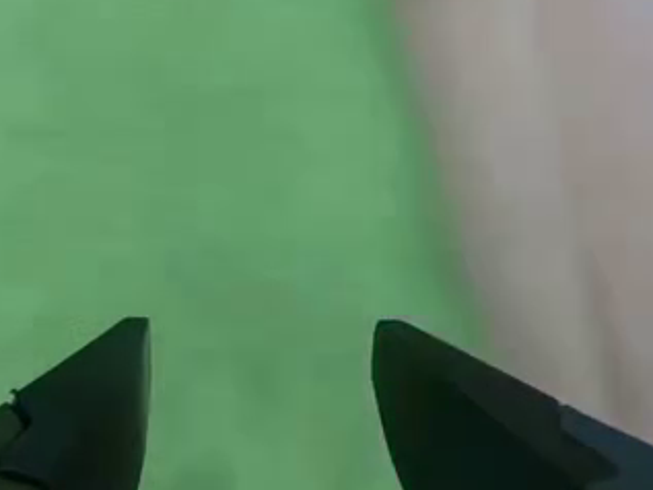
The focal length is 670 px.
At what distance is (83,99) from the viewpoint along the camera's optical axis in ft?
0.546

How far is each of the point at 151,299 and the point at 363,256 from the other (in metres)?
0.052

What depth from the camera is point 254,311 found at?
0.160 meters

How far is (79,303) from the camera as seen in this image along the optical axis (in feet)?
0.508

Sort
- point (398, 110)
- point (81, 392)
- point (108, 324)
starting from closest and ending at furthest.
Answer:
point (81, 392)
point (108, 324)
point (398, 110)

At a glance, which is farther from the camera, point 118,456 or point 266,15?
point 266,15

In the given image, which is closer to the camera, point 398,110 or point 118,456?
point 118,456

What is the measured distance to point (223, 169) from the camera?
16.7cm

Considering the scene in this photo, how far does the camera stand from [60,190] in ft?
0.526

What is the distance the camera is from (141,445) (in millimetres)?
93

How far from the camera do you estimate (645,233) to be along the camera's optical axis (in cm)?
17.7

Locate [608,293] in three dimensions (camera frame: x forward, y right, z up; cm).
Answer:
(17.2, 6.5, -1.1)

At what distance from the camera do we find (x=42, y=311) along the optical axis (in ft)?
0.503

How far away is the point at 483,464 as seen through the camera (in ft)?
0.254

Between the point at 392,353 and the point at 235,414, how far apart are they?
0.216 ft

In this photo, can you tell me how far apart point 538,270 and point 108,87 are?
11.7 centimetres

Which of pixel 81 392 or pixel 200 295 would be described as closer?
pixel 81 392

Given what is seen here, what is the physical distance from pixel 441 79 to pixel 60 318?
0.114 meters

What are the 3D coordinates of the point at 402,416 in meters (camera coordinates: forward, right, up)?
(0.097, 0.010, -0.024)

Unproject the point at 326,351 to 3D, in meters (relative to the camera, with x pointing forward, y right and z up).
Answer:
(0.160, -0.001, -0.025)

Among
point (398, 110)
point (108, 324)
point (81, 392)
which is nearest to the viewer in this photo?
point (81, 392)

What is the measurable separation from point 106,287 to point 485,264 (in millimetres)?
92

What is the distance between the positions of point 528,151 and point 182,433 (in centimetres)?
11.0
